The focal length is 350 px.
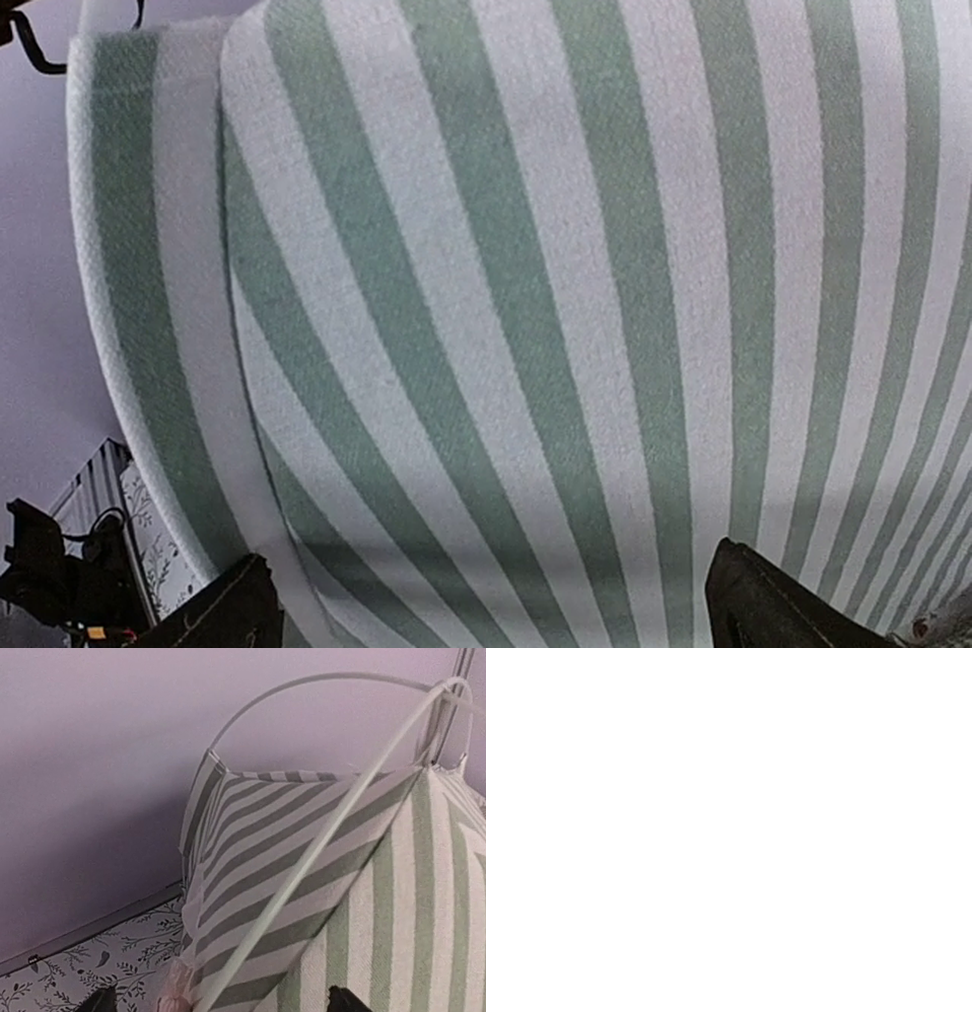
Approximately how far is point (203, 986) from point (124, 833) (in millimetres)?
318

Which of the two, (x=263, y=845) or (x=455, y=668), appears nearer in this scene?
(x=263, y=845)

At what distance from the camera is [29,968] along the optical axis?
40.4 centimetres

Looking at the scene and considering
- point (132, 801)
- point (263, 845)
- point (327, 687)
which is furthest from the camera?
point (327, 687)

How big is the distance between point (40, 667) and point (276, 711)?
0.30m

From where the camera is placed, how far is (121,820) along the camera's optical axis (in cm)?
40.5

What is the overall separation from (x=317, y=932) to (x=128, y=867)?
0.38 meters

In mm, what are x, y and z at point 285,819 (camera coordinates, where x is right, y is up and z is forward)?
(21, 5, 173)

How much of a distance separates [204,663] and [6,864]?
0.32 meters

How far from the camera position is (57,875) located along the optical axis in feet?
1.28

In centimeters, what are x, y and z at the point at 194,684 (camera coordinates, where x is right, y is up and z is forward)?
(-5.2, 15.8, 35.2)

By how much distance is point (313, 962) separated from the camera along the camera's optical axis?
0.12 meters

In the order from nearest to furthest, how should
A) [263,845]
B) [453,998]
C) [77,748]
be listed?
1. [453,998]
2. [263,845]
3. [77,748]

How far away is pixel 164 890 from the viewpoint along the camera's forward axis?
1.709 ft

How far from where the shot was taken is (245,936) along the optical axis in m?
0.14

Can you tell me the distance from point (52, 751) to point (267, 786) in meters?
0.23

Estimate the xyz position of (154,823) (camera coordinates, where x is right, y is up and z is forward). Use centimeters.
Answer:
(-11.5, 0.8, 44.1)

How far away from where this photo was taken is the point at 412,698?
0.64 metres

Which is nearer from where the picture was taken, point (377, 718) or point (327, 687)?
point (327, 687)

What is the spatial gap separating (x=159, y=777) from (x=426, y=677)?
603mm

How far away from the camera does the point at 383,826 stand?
0.407 feet

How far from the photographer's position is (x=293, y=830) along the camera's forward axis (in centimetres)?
16.4

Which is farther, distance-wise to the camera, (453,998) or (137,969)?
(137,969)
